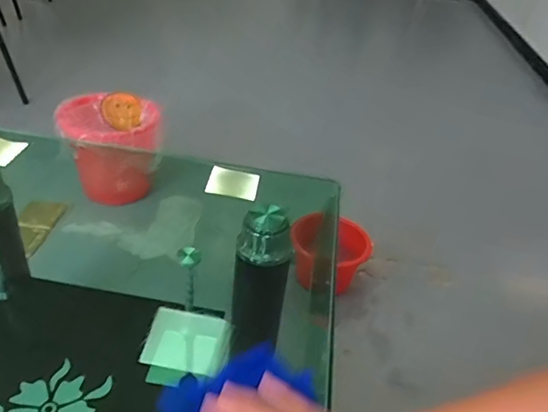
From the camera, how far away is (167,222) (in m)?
1.466

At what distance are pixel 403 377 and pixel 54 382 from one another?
745 millimetres

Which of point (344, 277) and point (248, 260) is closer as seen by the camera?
point (248, 260)

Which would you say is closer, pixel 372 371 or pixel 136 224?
pixel 372 371

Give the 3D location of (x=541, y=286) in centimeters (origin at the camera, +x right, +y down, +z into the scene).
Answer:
(73.4, 22.3, 137.5)

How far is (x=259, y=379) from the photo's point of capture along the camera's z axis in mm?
494

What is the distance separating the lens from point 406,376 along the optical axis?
1088mm

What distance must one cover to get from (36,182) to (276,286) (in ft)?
3.617

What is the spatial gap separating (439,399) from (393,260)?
42.7 cm

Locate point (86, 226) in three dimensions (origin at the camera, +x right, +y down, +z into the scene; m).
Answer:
(-0.535, 0.058, 1.374)

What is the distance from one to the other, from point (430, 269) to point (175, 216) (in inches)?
29.97

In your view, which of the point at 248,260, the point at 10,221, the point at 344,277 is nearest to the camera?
the point at 248,260

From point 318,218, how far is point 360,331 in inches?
11.29

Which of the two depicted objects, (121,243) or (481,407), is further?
(121,243)

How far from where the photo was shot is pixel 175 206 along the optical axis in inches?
60.14

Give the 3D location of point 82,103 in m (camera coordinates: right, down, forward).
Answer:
(-0.581, -0.311, 1.476)

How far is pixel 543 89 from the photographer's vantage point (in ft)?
6.939

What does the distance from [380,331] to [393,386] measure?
0.155m

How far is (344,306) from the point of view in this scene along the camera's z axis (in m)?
1.227

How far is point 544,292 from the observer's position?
1372 millimetres

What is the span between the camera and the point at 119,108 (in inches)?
59.03

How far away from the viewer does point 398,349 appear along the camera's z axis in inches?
45.12

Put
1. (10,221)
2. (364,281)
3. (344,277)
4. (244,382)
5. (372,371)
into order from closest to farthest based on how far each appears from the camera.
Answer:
(244,382) < (10,221) < (372,371) < (344,277) < (364,281)
